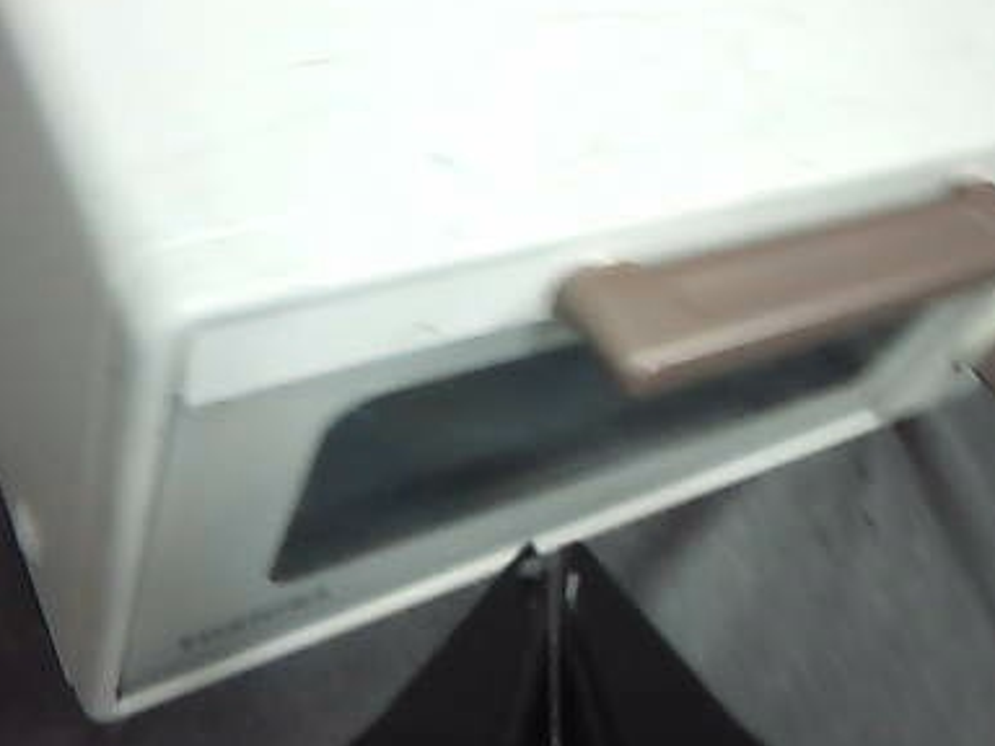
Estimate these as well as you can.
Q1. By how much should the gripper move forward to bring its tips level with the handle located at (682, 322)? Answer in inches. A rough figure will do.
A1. Roughly 4 inches ahead of the tips.

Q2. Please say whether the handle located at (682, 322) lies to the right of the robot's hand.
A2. yep

